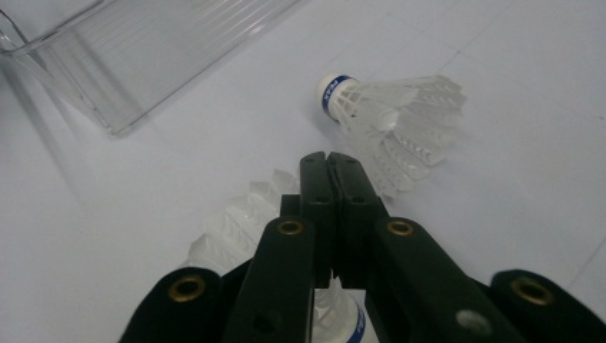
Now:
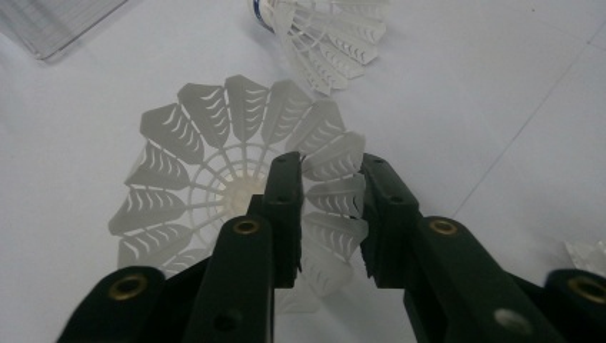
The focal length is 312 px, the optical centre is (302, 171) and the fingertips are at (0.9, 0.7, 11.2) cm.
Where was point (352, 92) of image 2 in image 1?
[416, 193]
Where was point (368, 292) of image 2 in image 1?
out of view
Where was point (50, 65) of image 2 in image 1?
[119, 138]
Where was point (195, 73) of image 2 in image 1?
[258, 159]
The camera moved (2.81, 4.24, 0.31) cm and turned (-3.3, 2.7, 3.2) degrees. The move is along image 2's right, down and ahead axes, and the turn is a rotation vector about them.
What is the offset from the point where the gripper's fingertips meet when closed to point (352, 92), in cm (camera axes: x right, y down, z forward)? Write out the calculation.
Match in image 1: (416, 193)
Lens distortion: small
Without the rotation = (416, 193) rotated by (3.3, -2.7, -3.2) degrees = (400, 169)
Parallax in y = 169 - 92 = 77 px
Pixels from centre = 169 - 171 = -2 px
Depth = (focal length × move down - pixels from centre × move ahead) / parallax = (312 × 4.24 - (-2) × 0.31) / 77 = (1322.88 - (-0.62)) / 77 = 1323.5 / 77 = 17.2 cm
Right of the camera = (x - centre x) × depth / focal length = (352 - 302) × 17.2 / 312 = 2.8 cm
Down from the camera = (y - centre y) × depth / focal length = (92 - 171) × 17.2 / 312 = -4.4 cm
From the fingertips = (right, down, depth) - fingertips = (2.8, -4.4, 17.2) - (0.9, 0.7, 11.2) = (1.9, -5.1, 6.0) cm
Between the fingers? no
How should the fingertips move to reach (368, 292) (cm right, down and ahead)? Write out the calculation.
Match in image 1: out of view, so can't triangulate
Depth ≈ 12.9 cm
Right of the camera = (x - centre x) × depth / focal length = (368 - 302) × 12.9 / 312 = 2.7 cm
Down from the camera = (y - centre y) × depth / focal length = (292 - 171) × 12.9 / 312 = 5.0 cm
From the fingertips = (right, down, depth) - fingertips = (2.7, 5.0, 12.9) - (0.9, 0.7, 11.2) = (1.8, 4.3, 1.7) cm
Between the fingers? no
